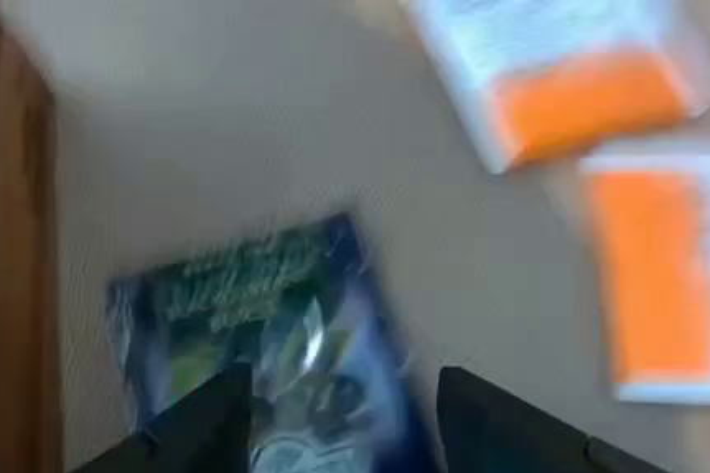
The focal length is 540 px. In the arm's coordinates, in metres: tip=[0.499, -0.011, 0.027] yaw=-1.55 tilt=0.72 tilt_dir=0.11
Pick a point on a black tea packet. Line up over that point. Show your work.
Black tea packet: pixel (269, 371)
Going straight down, the gripper lands at: (356, 408)
Offset right in the picture: about -0.021 m
Offset up in the picture: about 0.009 m
Picture right, in the arm's axes = (cos(yaw), sin(yaw)) = (cos(-1.55), sin(-1.55)) = (0.021, -1.000)
Picture up, in the arm's axes = (-sin(yaw), cos(yaw)) = (1.000, 0.021)
Move = offset right * picture right + offset up * picture up = -0.021 * (0.021, -1.000) + 0.009 * (1.000, 0.021) = (0.009, 0.021) m
Goal = tip + move = (0.499, -0.011) + (0.009, 0.021) = (0.508, 0.010) m
Distance to move = sqrt(0.009^2 + 0.021^2) = 0.023 m
Lined up before moving (within 0.02 m)? 0.023 >= 0.02, so no
